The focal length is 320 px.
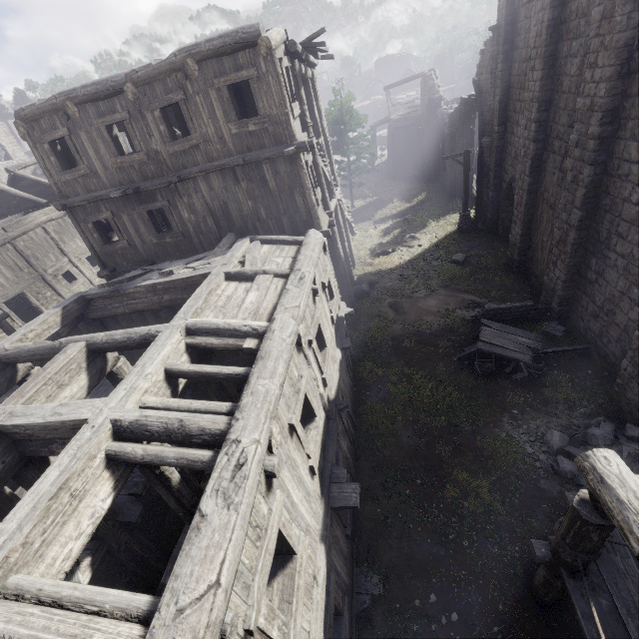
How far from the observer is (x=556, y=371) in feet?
34.9

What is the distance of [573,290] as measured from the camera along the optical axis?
11.6 m

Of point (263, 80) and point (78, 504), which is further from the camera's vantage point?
point (263, 80)

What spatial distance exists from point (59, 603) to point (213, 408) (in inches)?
93.5

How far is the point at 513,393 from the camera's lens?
34.4 feet

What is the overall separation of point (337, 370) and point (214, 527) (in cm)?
583

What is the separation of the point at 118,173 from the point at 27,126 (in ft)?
10.1

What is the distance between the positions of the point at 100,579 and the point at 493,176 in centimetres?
2343

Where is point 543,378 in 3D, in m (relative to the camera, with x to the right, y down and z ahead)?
(7.38, 1.96, 10.52)

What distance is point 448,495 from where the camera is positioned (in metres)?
7.92

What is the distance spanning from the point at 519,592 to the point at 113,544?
8.25 meters

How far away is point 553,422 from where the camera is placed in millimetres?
9438

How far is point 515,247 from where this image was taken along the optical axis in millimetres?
15570

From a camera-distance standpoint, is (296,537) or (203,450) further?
(296,537)

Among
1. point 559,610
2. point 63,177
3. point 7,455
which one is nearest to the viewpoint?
point 7,455

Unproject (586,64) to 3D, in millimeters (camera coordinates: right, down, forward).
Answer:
(7517, -7180, 8992)

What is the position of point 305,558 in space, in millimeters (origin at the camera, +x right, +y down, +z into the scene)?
(-207, 3426, 4578)

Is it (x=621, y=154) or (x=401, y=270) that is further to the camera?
(x=401, y=270)

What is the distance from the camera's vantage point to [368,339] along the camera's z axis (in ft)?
45.3

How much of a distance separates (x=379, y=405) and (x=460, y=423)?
247 centimetres

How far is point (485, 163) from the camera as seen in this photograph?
18547 mm

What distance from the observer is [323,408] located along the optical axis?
23.4ft

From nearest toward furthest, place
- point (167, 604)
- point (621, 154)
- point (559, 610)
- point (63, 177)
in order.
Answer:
point (167, 604) < point (559, 610) < point (621, 154) < point (63, 177)
